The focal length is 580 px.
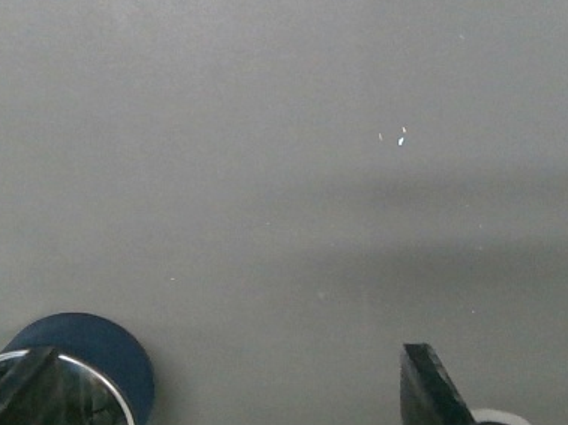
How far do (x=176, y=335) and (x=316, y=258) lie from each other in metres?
0.16

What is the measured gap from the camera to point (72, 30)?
0.50 m

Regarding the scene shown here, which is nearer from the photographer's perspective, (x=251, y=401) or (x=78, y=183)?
(x=78, y=183)

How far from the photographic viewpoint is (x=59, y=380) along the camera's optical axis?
156 mm

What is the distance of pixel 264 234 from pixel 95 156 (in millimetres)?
174

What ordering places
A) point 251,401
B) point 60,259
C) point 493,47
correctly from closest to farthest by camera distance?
point 493,47
point 60,259
point 251,401

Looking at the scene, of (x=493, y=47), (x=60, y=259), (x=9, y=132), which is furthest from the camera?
(x=60, y=259)

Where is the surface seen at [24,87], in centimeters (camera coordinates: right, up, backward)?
(-23.8, 11.5, -51.8)

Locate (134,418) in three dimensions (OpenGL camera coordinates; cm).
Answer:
(-13.1, -17.8, -51.8)

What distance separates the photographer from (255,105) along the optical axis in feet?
1.70

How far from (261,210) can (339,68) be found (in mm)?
149

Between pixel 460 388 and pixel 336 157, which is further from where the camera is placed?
pixel 460 388

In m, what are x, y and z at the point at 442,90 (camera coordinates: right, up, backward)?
(0.140, 0.109, -0.510)

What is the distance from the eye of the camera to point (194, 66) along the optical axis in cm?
50.9

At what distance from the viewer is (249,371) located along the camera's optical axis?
0.60 meters

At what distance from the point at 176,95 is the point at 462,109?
0.26m

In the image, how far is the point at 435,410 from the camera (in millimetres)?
122

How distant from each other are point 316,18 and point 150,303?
1.032 ft

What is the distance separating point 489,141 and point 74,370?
419 mm

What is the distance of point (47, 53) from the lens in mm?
508

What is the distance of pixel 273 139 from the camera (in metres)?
0.53

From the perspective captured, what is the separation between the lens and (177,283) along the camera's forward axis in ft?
1.87

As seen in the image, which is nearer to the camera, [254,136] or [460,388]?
[254,136]
